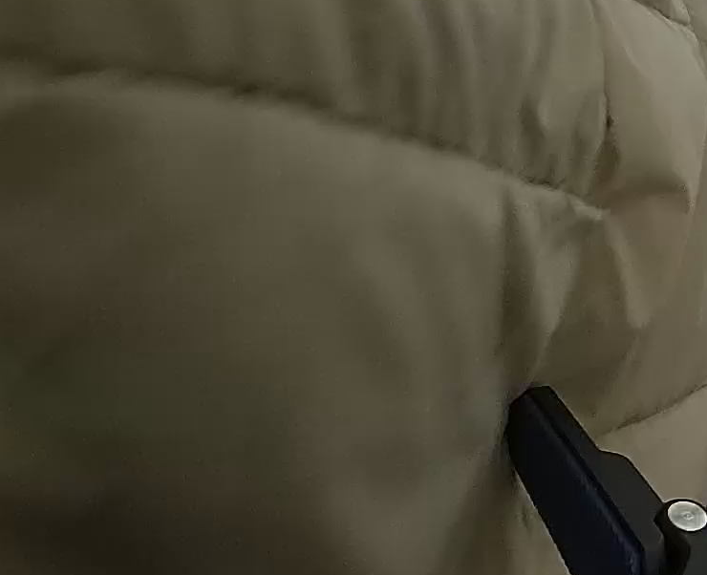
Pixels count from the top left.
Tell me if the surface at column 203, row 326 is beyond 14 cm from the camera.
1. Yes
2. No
2.
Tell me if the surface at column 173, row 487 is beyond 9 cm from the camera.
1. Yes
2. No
2.
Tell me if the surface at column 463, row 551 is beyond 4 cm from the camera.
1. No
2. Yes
2.
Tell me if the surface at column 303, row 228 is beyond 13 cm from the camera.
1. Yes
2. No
2.
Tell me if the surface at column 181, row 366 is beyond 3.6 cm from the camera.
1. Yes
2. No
1.
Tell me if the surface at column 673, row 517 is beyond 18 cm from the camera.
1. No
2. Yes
1.
